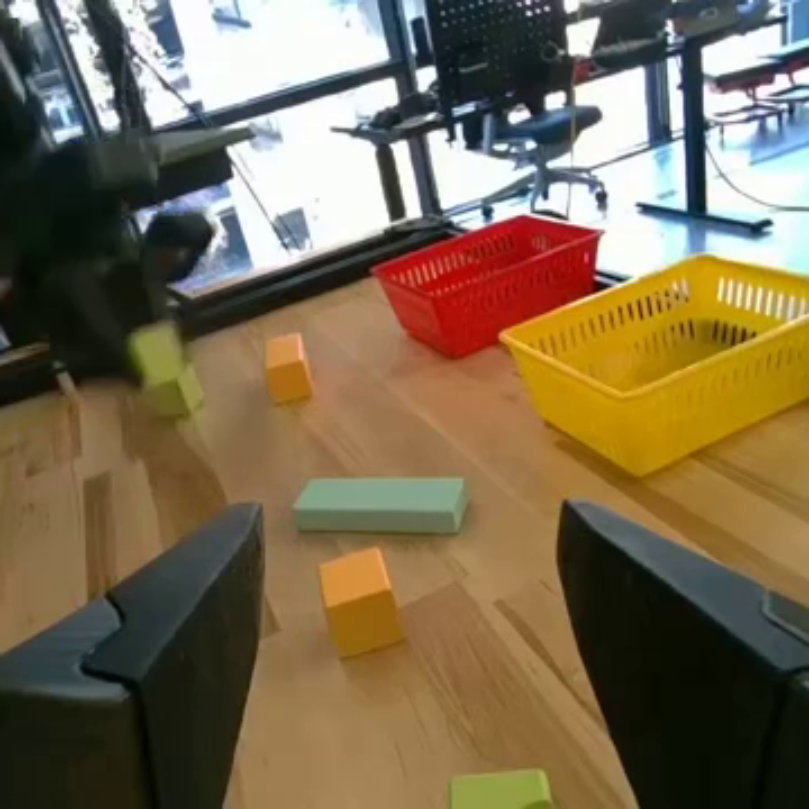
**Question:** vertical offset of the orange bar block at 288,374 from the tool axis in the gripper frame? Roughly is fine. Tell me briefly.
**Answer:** It's 11cm down.

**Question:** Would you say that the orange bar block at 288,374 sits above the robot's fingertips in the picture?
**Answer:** Yes.

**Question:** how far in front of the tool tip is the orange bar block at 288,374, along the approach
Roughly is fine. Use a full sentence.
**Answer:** Measured along the approach axis, the fingertips are short of the orange bar block at 288,374 by 41cm.

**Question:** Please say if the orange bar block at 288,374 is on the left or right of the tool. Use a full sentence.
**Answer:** The lateral correction needed for the orange bar block at 288,374 is to the left.

